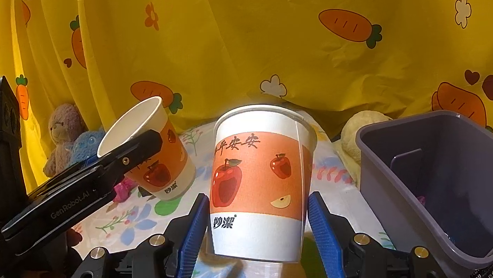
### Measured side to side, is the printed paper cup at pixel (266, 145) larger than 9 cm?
Nope

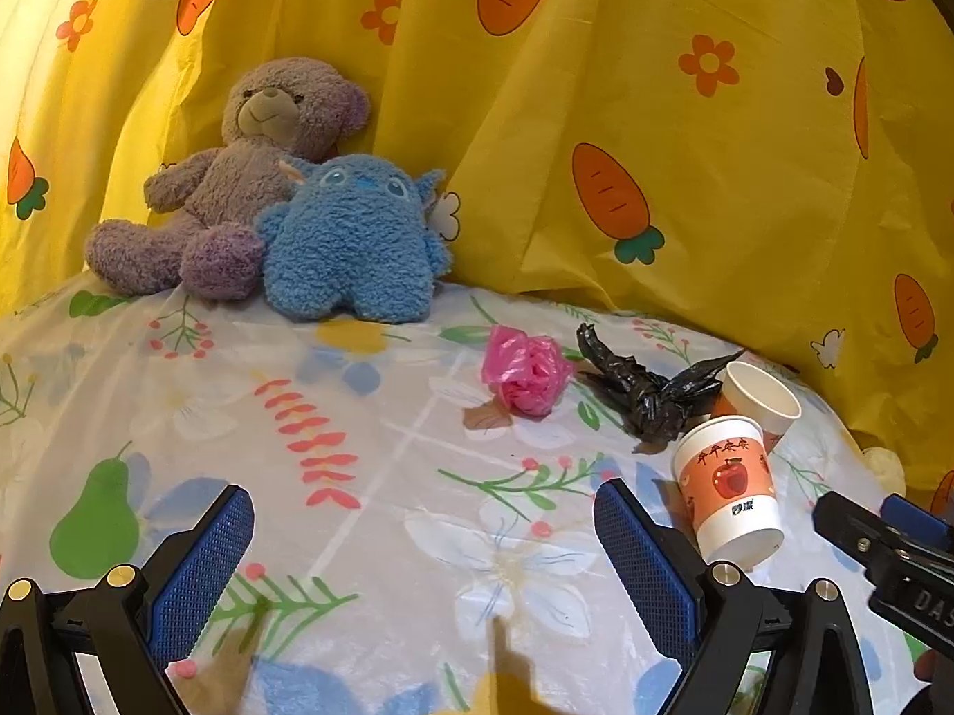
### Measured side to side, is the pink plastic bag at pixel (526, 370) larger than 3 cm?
Yep

